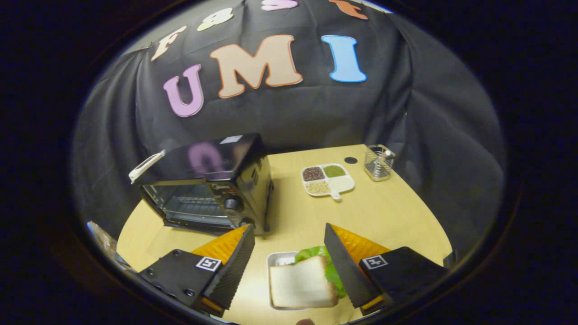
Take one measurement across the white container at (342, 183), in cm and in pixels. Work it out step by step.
Real span ≈ 15.2 cm
Edges: (303, 185), (353, 179)
Apparent span = sqrt((353 - 303)^2 + (185 - 179)^2) = 50 px
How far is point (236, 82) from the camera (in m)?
0.486
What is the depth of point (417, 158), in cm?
59.6
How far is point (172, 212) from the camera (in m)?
0.305
